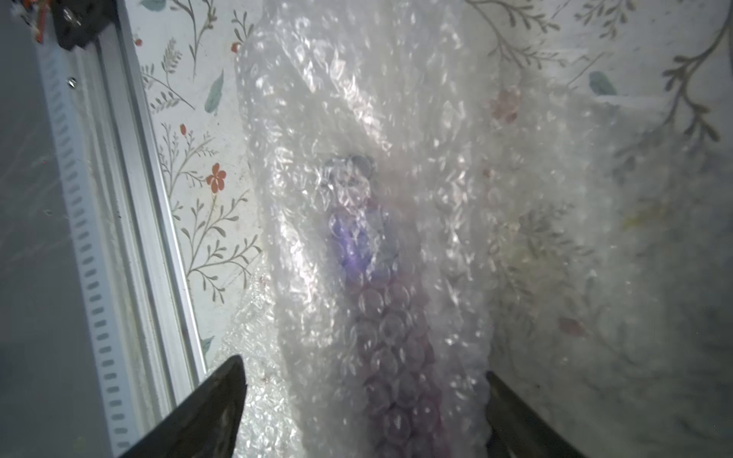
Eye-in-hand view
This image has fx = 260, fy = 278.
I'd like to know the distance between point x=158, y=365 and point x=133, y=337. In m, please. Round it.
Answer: 0.03 m.
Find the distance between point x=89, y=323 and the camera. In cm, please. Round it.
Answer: 24 cm.
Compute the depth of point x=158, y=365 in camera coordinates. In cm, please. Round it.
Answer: 21 cm.
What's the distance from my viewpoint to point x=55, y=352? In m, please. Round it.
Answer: 0.26 m.
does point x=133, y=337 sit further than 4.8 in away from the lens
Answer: Yes.
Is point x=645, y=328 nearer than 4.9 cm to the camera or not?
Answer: No.
